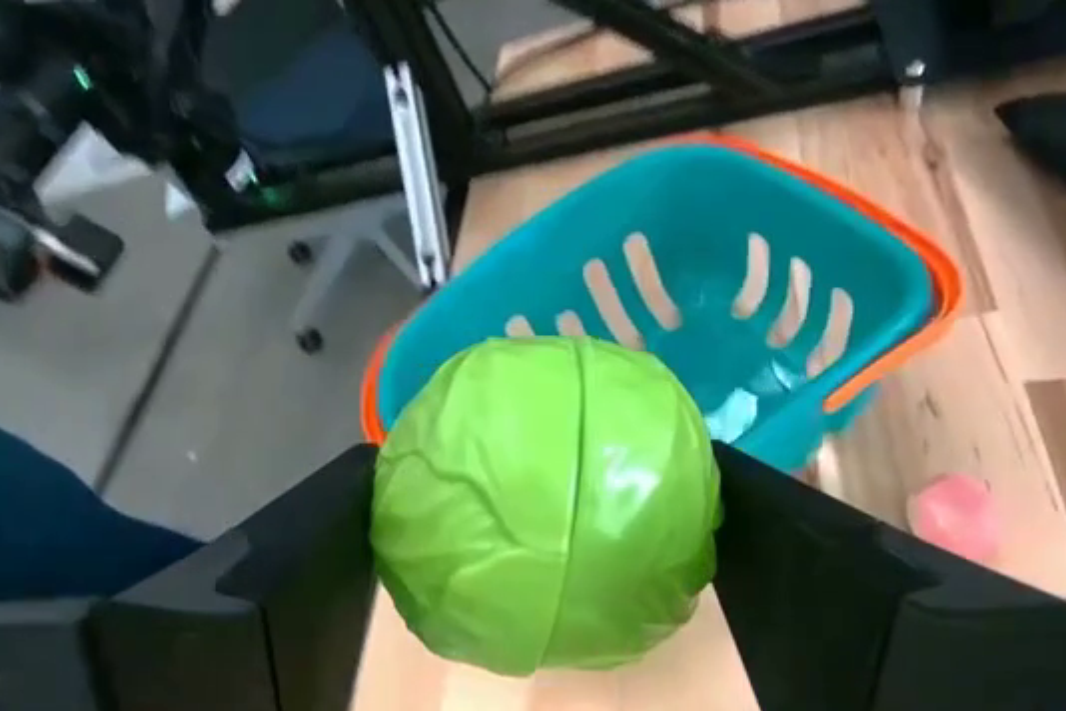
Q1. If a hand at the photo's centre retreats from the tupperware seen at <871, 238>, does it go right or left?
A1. Left

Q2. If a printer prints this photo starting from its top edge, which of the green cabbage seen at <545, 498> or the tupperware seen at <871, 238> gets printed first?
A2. The tupperware

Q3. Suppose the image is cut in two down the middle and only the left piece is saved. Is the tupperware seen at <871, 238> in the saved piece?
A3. No

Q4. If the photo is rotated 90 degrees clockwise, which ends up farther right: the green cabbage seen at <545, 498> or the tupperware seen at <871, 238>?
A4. The tupperware

